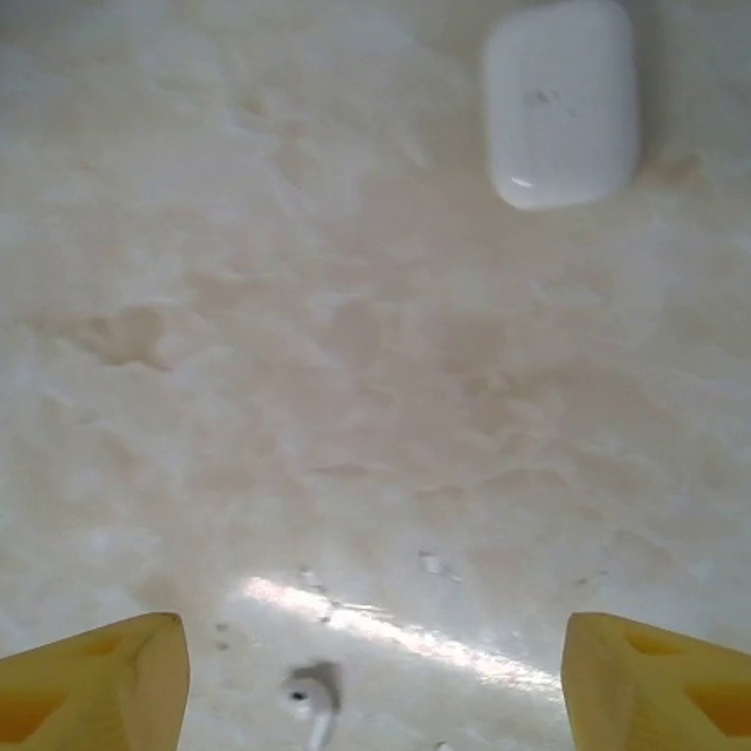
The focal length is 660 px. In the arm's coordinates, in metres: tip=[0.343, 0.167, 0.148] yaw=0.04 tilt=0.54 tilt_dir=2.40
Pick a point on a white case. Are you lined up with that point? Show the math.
White case: pixel (561, 99)
Going straight down, the gripper lands at: (536, 471)
Error right in the image ~ 0.010 m
Error up in the image ~ 0.114 m
Image right, in the arm's axes = (cos(yaw), sin(yaw)) = (cos(0.04), sin(0.04)) = (0.999, 0.040)
Image up, in the arm's axes = (-sin(yaw), cos(yaw)) = (-0.040, 0.999)
Move = error right * image right + error up * image up = 0.010 * (0.999, 0.040) + 0.114 * (-0.040, 0.999) = (0.005, 0.114) m
Target = tip + move = (0.343, 0.167) + (0.005, 0.114) = (0.348, 0.281) m
Distance to move = sqrt(0.005**2 + 0.114**2) = 0.114 m
Lined up (within 0.02 m)? 0.114 >= 0.02, so no
